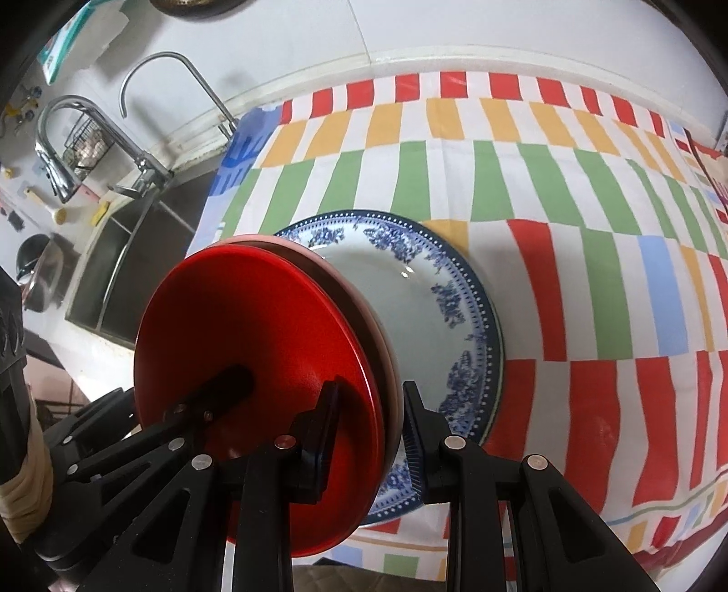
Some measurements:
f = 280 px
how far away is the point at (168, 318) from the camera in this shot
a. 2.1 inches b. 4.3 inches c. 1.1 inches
b
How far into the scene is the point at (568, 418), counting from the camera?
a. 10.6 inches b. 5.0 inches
b
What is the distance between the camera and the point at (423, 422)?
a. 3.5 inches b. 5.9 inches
a
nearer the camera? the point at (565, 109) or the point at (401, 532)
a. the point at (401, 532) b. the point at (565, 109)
a
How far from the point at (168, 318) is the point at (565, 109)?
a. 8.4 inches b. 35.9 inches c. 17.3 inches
c
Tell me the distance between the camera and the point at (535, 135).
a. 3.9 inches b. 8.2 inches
b
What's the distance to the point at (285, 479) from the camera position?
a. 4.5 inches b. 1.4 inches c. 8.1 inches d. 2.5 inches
d
